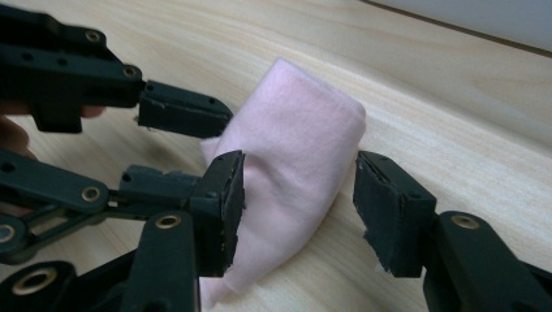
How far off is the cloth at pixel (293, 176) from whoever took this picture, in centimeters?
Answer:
9.4 cm
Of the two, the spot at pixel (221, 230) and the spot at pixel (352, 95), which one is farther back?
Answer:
the spot at pixel (352, 95)
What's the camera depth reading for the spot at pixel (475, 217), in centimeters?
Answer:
6.5 cm
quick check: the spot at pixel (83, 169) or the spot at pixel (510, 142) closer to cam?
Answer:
the spot at pixel (510, 142)
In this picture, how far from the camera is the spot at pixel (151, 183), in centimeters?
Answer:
10.0 cm
